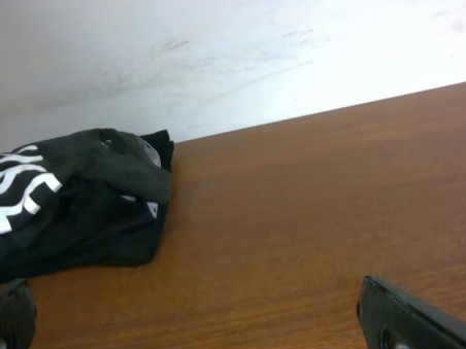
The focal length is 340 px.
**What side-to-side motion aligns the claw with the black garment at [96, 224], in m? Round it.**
Left by 0.11 m

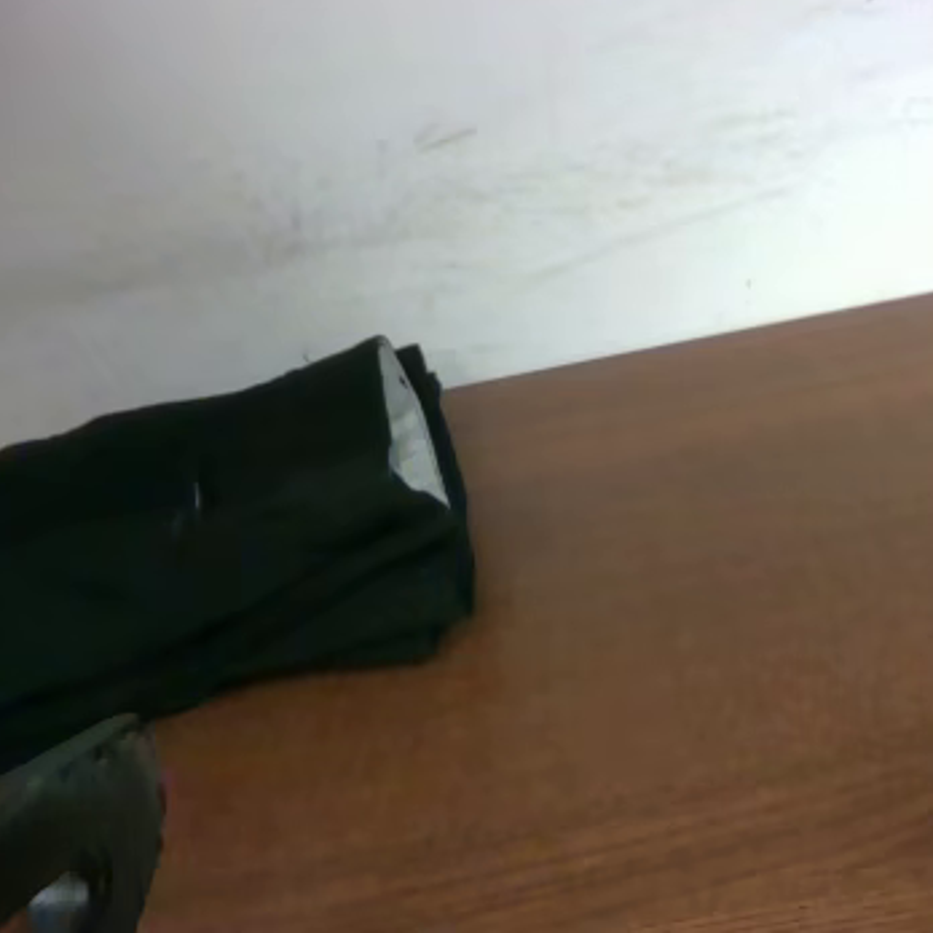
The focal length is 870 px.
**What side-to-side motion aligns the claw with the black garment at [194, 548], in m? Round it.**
Left by 0.17 m

